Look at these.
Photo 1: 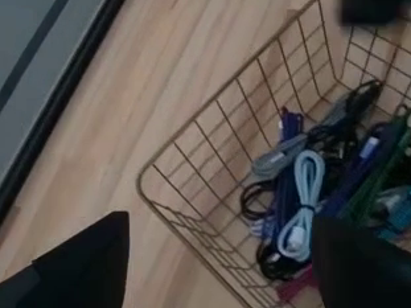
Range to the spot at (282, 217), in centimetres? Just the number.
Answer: 42.7
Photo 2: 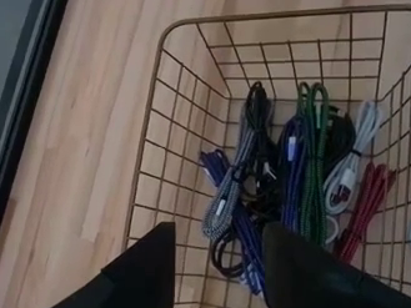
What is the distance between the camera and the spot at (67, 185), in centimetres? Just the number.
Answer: 51.4
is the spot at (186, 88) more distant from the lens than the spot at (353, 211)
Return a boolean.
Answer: True
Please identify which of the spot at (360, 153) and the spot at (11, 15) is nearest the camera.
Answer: spot at (360, 153)
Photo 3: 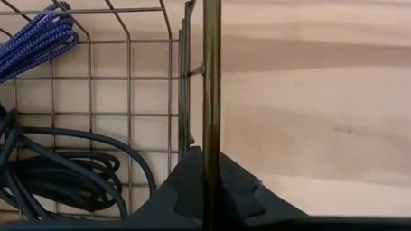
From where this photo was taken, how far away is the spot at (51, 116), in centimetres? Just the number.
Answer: 20.8
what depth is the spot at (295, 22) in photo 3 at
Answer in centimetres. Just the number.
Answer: 20.3
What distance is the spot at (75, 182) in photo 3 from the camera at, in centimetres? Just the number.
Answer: 19.6
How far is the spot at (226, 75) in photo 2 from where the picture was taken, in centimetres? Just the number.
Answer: 48.0
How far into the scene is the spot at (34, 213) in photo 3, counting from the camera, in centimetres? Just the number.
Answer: 18.2
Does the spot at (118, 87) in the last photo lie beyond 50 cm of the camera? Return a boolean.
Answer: False
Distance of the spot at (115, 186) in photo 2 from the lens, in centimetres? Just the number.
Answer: 49.0
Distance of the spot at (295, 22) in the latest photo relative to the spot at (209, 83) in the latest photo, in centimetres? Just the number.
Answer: 14.8
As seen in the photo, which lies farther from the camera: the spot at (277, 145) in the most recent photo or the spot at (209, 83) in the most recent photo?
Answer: spot at (277, 145) in the most recent photo
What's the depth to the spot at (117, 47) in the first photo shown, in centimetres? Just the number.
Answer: 62.2
